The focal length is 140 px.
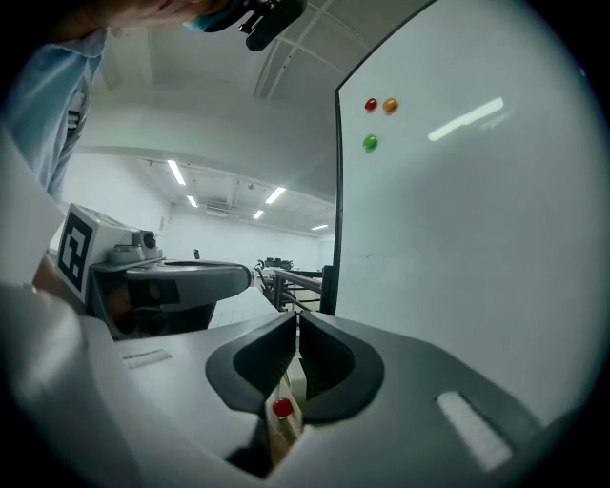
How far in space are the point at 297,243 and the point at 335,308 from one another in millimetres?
5623

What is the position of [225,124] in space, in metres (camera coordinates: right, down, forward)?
(-1.017, -1.514, 1.400)

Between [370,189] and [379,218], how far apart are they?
5.8 cm

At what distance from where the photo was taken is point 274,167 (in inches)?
69.26

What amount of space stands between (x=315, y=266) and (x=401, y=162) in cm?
591.8

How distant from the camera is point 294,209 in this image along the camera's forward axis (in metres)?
5.47

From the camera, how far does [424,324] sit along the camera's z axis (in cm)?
12.0

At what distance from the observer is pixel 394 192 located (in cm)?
18.0

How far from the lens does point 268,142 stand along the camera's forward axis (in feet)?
5.56

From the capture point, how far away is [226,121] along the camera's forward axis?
140.1 centimetres

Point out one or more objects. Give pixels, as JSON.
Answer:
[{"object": "box", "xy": [286, 423]}]

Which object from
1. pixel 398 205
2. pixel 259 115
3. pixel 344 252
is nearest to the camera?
pixel 398 205

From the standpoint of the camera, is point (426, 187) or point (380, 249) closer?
point (426, 187)

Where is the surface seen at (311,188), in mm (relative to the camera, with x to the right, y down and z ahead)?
(94, -794, 2034)

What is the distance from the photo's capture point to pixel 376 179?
212 mm

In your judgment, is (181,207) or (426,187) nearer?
(426,187)

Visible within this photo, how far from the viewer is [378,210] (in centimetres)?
20.4

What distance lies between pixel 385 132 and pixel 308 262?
19.103 ft
